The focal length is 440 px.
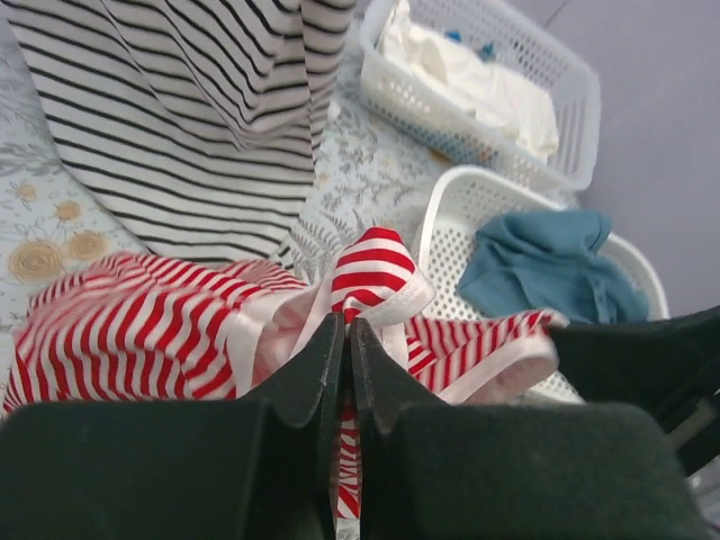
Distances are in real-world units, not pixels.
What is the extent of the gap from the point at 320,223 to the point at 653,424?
484 millimetres

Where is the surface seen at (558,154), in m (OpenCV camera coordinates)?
(0.297, -0.171, 0.628)

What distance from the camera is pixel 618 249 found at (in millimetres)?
573

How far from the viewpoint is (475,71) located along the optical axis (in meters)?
0.652

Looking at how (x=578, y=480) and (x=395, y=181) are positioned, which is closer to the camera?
(x=578, y=480)

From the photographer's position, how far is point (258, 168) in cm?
47.4

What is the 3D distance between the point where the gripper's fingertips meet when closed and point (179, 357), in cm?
9.6

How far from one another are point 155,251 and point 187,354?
0.834ft

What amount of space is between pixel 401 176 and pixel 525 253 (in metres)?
0.187

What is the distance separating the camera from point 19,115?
1.385 ft

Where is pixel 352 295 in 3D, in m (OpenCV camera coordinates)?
(0.000, 0.007, 0.148)

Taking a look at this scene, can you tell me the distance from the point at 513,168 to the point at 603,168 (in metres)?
0.253

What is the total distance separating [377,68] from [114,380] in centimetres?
44.0

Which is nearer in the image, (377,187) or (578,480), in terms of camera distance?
(578,480)

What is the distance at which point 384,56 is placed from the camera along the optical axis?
493 millimetres

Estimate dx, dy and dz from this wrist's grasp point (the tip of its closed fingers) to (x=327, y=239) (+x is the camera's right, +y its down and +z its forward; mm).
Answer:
(-25, -58, 356)

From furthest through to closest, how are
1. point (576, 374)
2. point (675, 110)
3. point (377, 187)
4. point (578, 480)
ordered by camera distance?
point (675, 110)
point (377, 187)
point (576, 374)
point (578, 480)

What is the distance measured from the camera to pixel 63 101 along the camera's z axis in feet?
1.323

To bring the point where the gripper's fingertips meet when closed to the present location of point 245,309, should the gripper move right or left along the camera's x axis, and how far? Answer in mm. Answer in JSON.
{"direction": "left", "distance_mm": 46}

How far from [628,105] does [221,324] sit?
0.739m

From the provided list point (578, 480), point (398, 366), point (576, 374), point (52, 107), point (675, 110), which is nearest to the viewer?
point (578, 480)

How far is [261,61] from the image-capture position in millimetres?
320

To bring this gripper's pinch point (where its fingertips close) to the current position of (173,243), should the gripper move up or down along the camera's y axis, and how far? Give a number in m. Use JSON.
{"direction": "up", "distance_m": 0.048}

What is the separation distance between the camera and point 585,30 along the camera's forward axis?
2.392 feet

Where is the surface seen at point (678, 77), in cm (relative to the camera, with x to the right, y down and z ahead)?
(46.0, -27.6, 61.2)

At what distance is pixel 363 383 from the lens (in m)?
0.088

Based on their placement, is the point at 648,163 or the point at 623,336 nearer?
the point at 623,336
